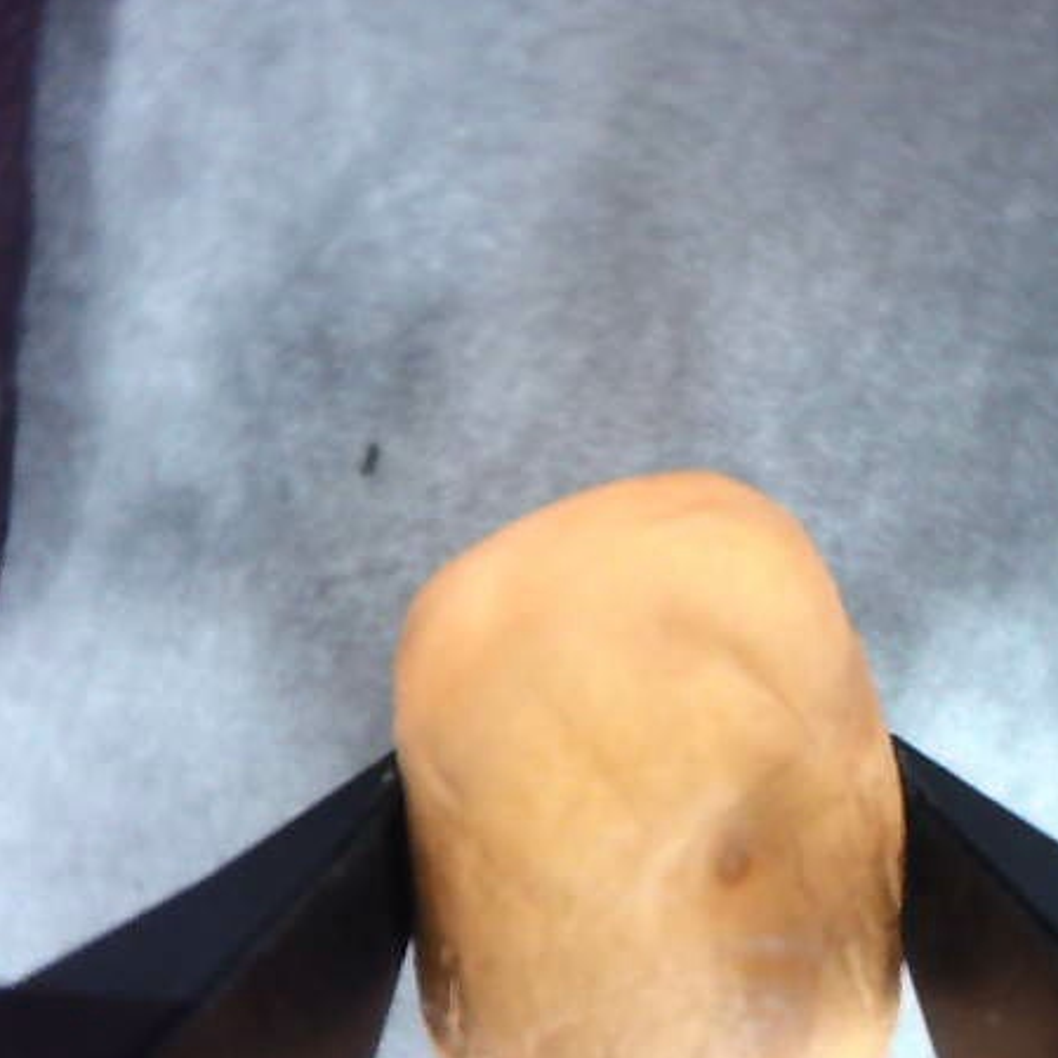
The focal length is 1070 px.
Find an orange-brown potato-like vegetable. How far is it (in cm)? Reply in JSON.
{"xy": [651, 785], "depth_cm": 9.7}
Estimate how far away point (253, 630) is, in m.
0.152
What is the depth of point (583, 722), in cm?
9.9
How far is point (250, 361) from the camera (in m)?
0.144
